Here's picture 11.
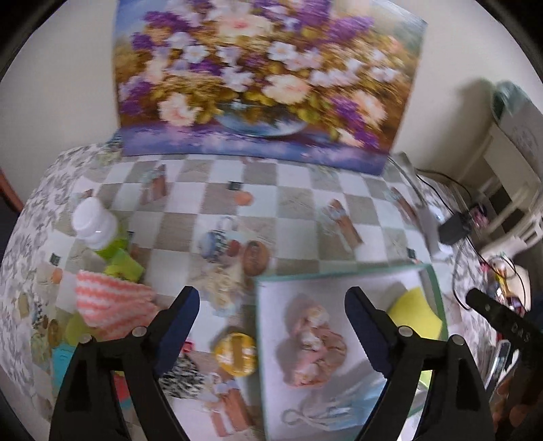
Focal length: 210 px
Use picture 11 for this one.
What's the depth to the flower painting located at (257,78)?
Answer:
approx. 282 mm
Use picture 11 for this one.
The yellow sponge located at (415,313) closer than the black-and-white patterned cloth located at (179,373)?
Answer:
nope
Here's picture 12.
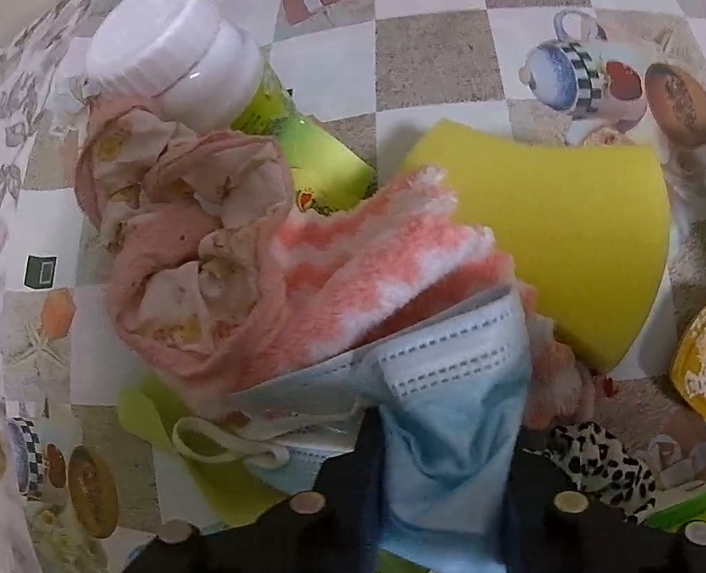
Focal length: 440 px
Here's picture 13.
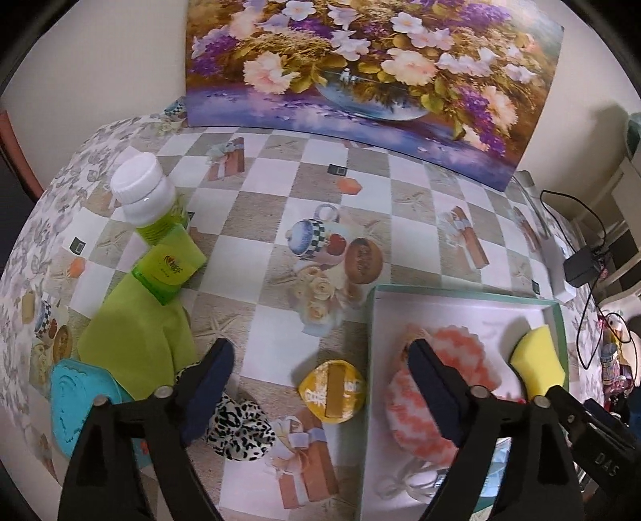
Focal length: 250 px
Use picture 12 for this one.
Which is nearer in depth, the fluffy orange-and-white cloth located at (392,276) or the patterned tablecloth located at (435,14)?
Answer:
the fluffy orange-and-white cloth
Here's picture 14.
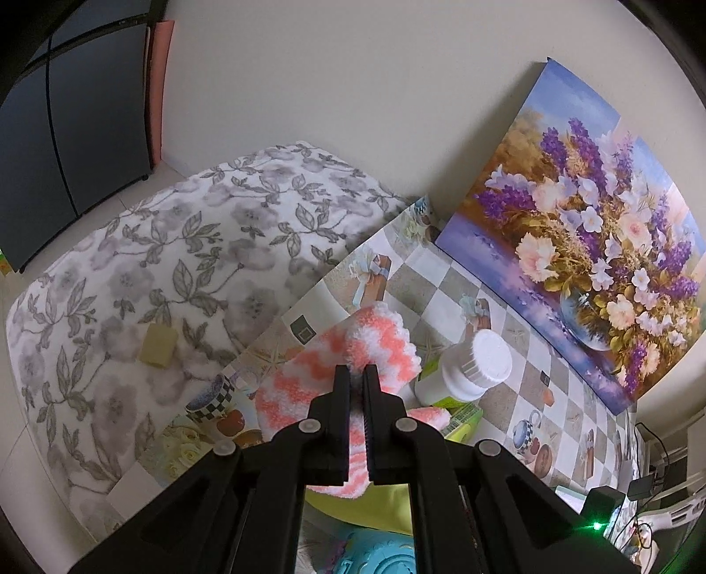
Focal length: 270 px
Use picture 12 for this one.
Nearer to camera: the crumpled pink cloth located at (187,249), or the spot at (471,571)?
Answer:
the spot at (471,571)
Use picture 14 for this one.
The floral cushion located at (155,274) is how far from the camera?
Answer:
approx. 262 mm
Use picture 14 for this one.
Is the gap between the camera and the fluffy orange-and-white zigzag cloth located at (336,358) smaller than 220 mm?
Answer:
yep
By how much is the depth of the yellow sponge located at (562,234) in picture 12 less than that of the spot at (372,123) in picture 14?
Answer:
326 mm
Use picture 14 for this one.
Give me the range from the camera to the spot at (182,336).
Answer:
approx. 236 mm
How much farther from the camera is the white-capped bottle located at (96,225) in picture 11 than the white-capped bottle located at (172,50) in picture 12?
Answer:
72 mm
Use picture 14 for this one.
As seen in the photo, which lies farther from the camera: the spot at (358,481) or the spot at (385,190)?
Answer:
the spot at (385,190)
